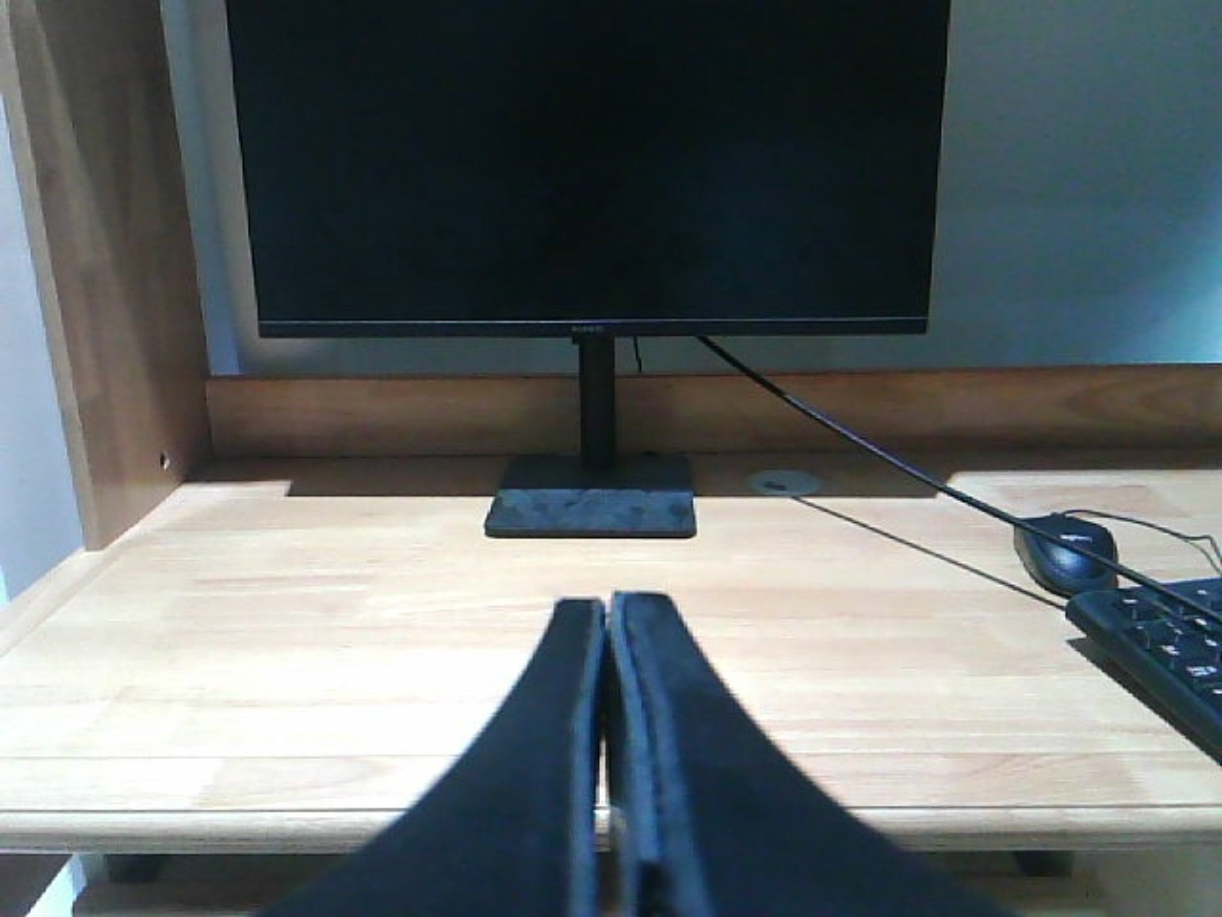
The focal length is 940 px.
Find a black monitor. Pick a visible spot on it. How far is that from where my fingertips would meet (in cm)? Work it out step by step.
Where the fingertips would meet: at (614, 662), depth ≈ 12.0 cm
Black monitor: at (590, 161), depth ≈ 73.7 cm
Ahead = object depth - fingertip depth = 73.7 - 12.0 = 61.7 cm
Right of the fingertips ≈ -1.8 cm
Down from the fingertips ≈ -23.8 cm
Straight-line distance = √(ahead² + right² + down²) = √(61.7² + (-1.8)² + (-23.8)²) = 66.2 cm
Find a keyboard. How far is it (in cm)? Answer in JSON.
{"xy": [1161, 648], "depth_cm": 55.0}
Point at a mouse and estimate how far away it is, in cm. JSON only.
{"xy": [1064, 551], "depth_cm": 69.1}
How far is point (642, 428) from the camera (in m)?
0.95
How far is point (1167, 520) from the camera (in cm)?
80.5
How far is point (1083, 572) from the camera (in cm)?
67.5
